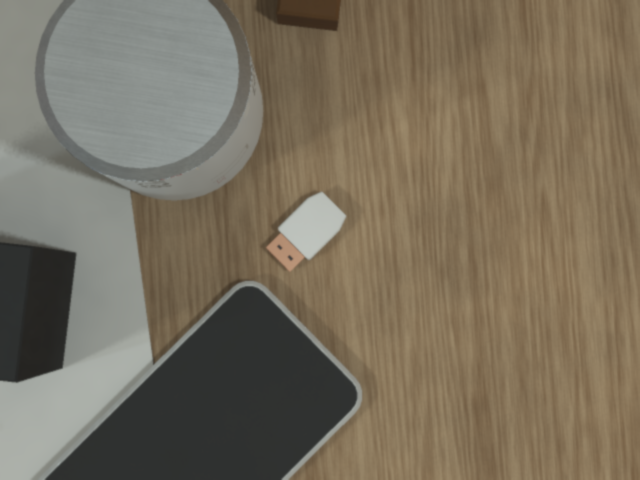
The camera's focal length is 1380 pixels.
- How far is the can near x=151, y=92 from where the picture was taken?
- Measured from the camera, the can near x=151, y=92 is 47 centimetres away.
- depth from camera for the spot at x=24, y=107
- From the viewpoint of this photo, the spot at x=24, y=107 is 58 centimetres away.
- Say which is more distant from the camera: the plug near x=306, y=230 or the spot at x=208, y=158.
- Given the plug near x=306, y=230 and the spot at x=208, y=158, the farther one from the lens is the plug near x=306, y=230.
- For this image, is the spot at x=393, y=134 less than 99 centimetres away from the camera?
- yes
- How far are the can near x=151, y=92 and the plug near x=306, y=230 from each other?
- In the real scene, the can near x=151, y=92 and the plug near x=306, y=230 are separated by 12 centimetres, point to point.
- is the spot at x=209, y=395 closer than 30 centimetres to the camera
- no
